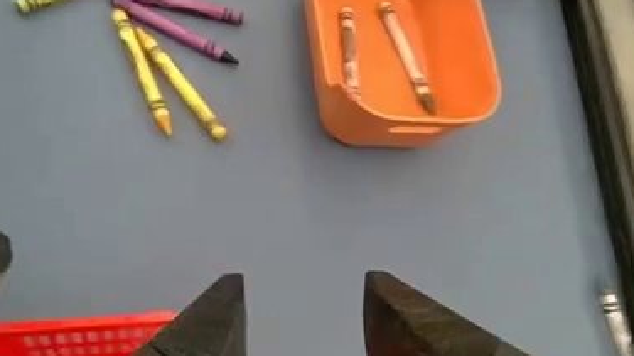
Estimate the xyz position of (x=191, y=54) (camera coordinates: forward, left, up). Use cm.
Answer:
(35.6, 8.2, 8.0)

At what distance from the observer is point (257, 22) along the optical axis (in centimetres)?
38.4

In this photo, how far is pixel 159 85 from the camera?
34.1 cm

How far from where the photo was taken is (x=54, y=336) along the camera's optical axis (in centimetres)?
22.9

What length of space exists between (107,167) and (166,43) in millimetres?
95

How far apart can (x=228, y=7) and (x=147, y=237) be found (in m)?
0.173

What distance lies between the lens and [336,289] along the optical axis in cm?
33.0

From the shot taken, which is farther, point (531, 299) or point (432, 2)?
point (432, 2)

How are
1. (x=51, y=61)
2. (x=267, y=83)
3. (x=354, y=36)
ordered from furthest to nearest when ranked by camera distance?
(x=354, y=36) > (x=267, y=83) > (x=51, y=61)

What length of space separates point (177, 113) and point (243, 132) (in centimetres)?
4.3

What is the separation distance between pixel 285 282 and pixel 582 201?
236 mm

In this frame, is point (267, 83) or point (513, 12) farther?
point (513, 12)

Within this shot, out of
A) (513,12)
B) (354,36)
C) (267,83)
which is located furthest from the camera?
(513,12)

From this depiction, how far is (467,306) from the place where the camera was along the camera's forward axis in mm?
357

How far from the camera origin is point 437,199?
379mm

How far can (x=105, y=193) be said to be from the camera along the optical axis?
30.4 cm

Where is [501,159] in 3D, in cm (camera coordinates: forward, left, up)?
(41.1, -12.9, 1.2)

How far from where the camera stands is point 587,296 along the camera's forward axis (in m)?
0.391

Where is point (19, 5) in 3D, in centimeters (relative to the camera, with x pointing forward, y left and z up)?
(32.2, 18.1, 10.5)

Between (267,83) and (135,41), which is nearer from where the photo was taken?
(135,41)

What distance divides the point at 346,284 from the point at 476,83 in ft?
0.500

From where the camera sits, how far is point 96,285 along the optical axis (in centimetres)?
28.3

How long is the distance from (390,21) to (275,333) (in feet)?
0.787
